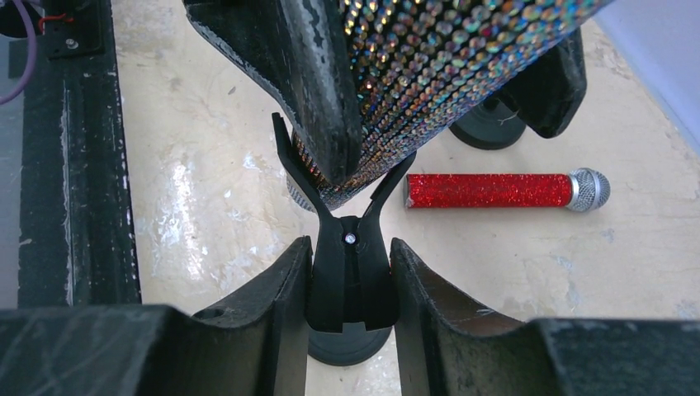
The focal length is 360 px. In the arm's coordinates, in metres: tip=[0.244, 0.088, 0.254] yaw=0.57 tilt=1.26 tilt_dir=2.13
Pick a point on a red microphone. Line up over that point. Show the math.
Red microphone: at (577, 190)
Spot straight below the gripper: (352, 266)
Error right in the picture: about 0.253 m
Error up in the picture: about 0.143 m
Picture right, in the arm's axes = (cos(yaw), sin(yaw)) = (cos(0.57), sin(0.57)) = (0.842, 0.540)
Picture up, in the arm's axes = (-sin(yaw), cos(yaw)) = (-0.540, 0.842)
Move = error right * picture right + error up * picture up = 0.253 * (0.842, 0.540) + 0.143 * (-0.540, 0.842) = (0.136, 0.257) m
Goal = tip + move = (0.244, 0.088) + (0.136, 0.257) = (0.380, 0.345) m
Distance to move = sqrt(0.136^2 + 0.257^2) = 0.291 m
Already lined up (within 0.02 m)? 0.291 >= 0.02, so no
